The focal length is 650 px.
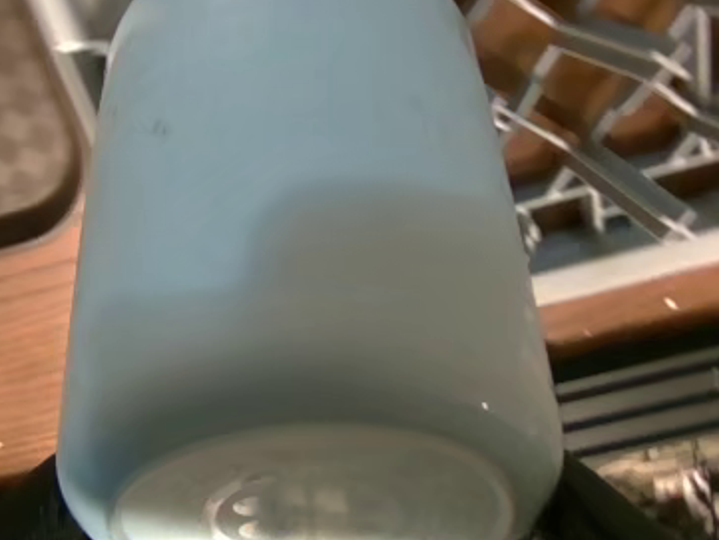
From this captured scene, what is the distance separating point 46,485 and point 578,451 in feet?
1.099

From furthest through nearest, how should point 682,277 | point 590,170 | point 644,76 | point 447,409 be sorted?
point 682,277 → point 590,170 → point 644,76 → point 447,409

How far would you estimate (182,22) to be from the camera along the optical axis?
0.092m

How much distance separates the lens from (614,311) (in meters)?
0.344

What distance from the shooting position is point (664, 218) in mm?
222

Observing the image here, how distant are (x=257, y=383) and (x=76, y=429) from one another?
0.024 m

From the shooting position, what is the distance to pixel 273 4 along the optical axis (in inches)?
3.56

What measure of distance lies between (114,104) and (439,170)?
0.163 ft

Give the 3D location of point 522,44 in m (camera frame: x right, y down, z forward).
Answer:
(0.068, -0.094, 0.276)

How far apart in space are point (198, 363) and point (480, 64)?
243mm

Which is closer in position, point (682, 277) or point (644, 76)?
point (644, 76)

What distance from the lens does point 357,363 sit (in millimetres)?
68

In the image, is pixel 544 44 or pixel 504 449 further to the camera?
pixel 544 44

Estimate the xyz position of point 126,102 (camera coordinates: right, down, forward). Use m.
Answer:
(-0.034, -0.025, 0.091)

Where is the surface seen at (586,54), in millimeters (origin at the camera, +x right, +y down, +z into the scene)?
(80, -77, 236)

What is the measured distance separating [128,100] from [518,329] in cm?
6.3

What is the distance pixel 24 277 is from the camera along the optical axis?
301 millimetres

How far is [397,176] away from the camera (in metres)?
0.080

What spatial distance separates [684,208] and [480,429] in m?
0.182

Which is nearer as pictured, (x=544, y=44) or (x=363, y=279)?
(x=363, y=279)

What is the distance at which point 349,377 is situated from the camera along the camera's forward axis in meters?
0.067

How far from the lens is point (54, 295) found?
30.8cm

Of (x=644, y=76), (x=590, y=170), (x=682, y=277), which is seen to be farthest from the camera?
(x=682, y=277)
